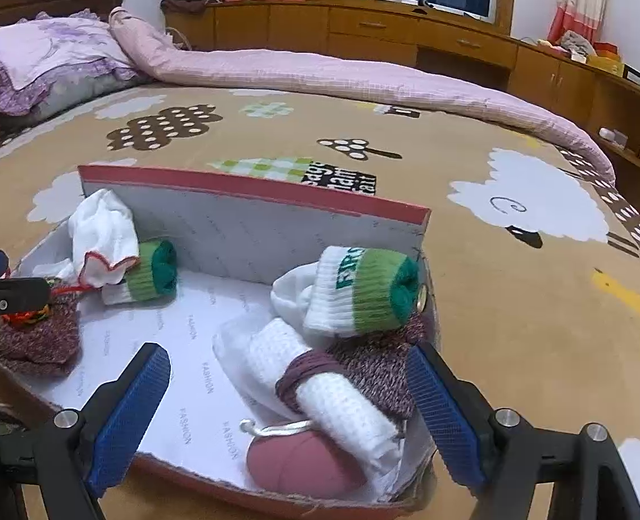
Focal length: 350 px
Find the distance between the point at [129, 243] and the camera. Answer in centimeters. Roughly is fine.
The camera is separated from the point at [129, 243] by 23 centimeters.
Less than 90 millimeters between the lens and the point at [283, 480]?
No
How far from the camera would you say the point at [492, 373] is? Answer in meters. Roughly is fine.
The point at [492, 373] appears at a camera distance of 0.21 meters.
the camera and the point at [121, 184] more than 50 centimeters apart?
No
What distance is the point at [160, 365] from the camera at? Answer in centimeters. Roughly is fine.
The point at [160, 365] is at a depth of 10 centimeters.
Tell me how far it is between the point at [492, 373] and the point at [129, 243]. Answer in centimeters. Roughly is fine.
distance from the point at [492, 373] to the point at [129, 243] is roughly 27 centimeters
